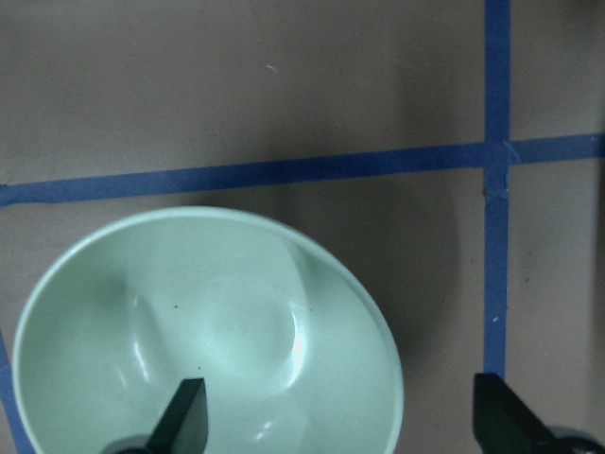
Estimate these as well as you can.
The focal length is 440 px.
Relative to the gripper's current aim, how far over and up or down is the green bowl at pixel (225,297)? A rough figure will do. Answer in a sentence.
Shift it 5 cm left and 2 cm up.

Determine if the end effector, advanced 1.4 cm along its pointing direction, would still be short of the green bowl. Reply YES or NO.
YES

